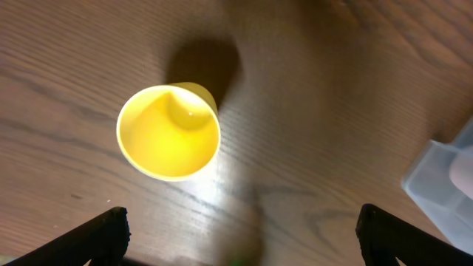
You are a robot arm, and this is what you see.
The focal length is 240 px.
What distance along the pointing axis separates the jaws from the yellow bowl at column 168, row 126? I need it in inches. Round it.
Roughly 6 inches ahead of the tips.
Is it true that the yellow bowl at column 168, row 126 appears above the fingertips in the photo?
Yes.
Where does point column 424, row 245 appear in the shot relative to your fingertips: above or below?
In the shot, point column 424, row 245 is below the fingertips.
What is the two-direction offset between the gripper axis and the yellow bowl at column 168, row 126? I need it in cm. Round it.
You'd move 7 centimetres left and 3 centimetres down.
